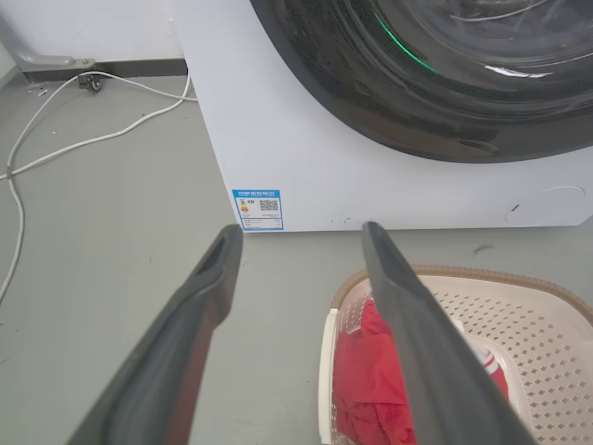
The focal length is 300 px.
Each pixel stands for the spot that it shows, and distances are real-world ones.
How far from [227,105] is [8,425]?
1.740 feet

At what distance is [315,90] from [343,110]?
3.3 cm

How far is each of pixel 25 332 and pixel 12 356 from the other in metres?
0.04

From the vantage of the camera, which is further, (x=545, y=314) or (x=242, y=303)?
(x=242, y=303)

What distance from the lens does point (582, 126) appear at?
11.50 inches

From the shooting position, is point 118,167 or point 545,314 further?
point 118,167

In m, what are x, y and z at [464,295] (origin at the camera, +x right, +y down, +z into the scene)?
(0.213, 0.093, 0.378)

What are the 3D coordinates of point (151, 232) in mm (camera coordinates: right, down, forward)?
(-280, 19, 601)

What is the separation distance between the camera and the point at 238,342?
472 millimetres

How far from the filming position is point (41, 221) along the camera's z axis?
63.0 centimetres

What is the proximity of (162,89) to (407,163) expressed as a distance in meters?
0.81

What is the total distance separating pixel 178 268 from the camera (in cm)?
55.1

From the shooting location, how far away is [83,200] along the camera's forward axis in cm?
66.0

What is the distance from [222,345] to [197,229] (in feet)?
0.76

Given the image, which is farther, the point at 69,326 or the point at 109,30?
the point at 109,30

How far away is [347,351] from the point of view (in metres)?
0.38

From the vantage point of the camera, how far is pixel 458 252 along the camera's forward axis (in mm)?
536

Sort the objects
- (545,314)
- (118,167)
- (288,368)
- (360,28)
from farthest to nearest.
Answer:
(118,167) > (288,368) > (545,314) > (360,28)

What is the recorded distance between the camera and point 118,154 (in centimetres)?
74.3

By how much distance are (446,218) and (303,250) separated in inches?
9.96

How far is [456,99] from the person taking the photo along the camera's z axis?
0.29 meters

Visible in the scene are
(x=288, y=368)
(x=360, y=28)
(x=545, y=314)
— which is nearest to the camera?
(x=360, y=28)

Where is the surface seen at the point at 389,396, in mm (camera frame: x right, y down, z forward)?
(101, 190, 330)
